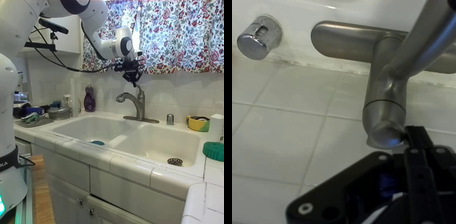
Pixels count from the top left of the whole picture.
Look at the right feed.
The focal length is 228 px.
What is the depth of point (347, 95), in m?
0.379
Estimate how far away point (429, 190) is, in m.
0.089
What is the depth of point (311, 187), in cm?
26.8
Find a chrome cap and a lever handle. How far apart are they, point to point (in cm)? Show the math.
Chrome cap: pixel (260, 37), depth ≈ 32.8 cm
Lever handle: pixel (387, 135), depth ≈ 23.7 cm
Offset in the image plane ≈ 22.2 cm
Depth offset = 32.8 - 23.7 = 9.1 cm
Total distance = sqrt(offset in the image plane^2 + depth offset^2) = sqrt(22.2^2 + 9.1^2) = 24.0 cm
